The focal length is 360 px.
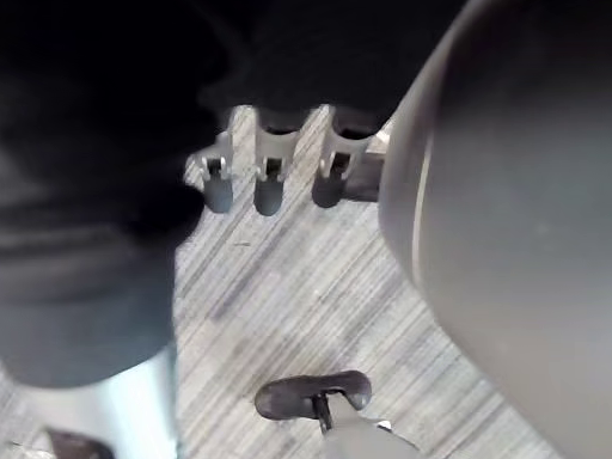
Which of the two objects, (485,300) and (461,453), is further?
(461,453)

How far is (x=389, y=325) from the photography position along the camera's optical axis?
1.891ft

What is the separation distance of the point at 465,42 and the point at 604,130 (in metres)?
0.04

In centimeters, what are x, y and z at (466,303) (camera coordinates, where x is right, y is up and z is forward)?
(4.3, -2.0, 10.0)

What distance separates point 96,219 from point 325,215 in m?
0.54

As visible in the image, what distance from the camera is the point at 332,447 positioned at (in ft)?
1.36

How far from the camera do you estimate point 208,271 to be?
58.8cm

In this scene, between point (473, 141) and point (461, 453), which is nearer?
point (473, 141)

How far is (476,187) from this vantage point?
0.304ft

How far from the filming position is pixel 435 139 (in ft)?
0.29

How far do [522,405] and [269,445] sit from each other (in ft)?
1.98

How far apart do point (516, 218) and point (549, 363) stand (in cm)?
3.4

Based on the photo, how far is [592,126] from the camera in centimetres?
7.0

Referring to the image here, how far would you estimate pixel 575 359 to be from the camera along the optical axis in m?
0.08

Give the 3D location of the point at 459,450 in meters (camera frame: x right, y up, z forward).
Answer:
(0.243, -0.352, 0.575)

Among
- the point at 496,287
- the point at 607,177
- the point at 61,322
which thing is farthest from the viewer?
the point at 496,287

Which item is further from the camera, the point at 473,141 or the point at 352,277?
the point at 352,277

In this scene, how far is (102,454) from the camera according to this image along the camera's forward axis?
5.5 cm

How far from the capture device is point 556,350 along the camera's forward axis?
0.08 meters

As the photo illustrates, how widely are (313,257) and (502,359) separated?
19.09 inches

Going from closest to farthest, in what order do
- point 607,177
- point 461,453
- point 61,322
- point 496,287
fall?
point 61,322, point 607,177, point 496,287, point 461,453

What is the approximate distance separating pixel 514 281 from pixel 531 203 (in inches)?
0.72

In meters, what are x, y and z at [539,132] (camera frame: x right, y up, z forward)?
(0.046, 0.019, 0.079)
